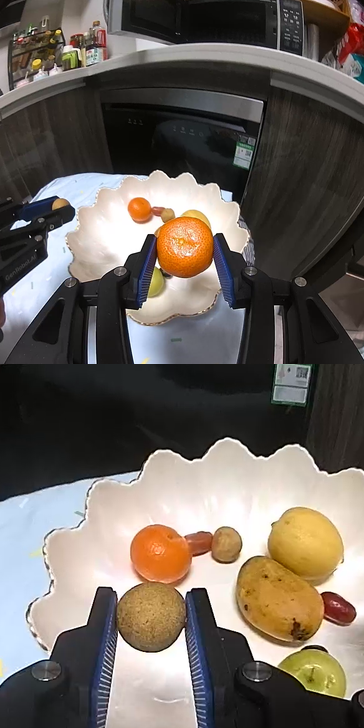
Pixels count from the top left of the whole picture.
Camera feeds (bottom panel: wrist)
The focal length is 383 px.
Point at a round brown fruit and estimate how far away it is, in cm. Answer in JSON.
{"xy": [150, 615], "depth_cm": 10.9}
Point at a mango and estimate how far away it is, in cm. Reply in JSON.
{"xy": [278, 600], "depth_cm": 23.7}
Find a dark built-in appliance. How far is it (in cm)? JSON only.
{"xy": [106, 389], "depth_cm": 46.3}
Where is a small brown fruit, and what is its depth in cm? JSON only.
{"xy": [227, 544], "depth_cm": 29.6}
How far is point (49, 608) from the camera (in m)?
0.222
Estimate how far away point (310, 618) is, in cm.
22.6
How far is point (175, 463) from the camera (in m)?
0.324
